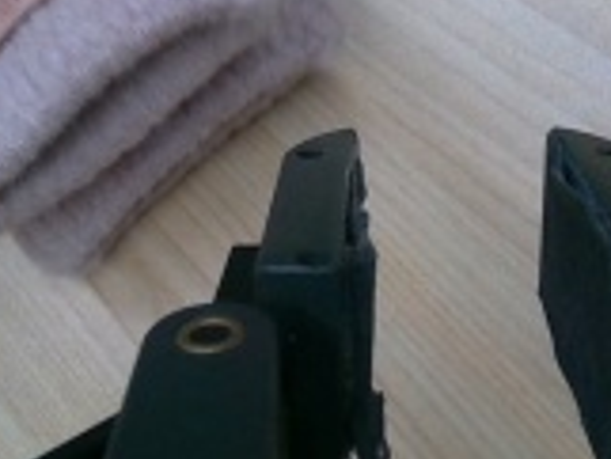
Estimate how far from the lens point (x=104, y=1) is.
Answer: Roughly 138 mm from the viewpoint.
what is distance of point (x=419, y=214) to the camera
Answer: Its depth is about 163 mm.
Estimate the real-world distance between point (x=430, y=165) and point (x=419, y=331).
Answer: Just about 33 mm.
